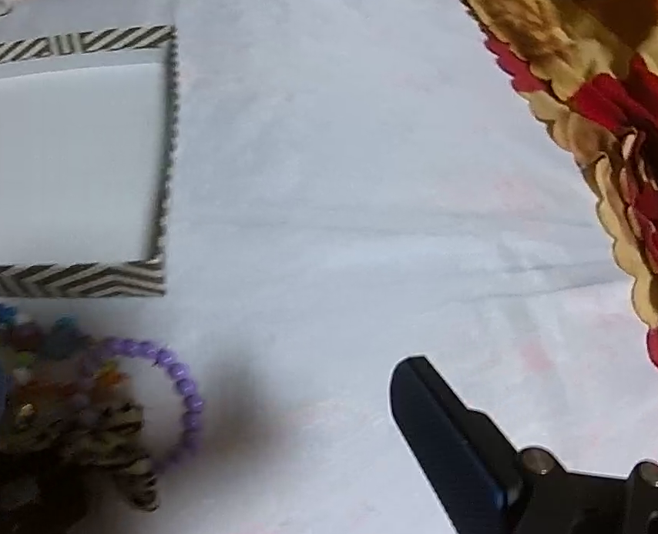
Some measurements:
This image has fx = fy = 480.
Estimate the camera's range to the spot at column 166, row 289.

234 millimeters or so.

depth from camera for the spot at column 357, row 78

Depth: 377 millimeters.

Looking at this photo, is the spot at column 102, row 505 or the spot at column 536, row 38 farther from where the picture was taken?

The spot at column 536, row 38, by depth.

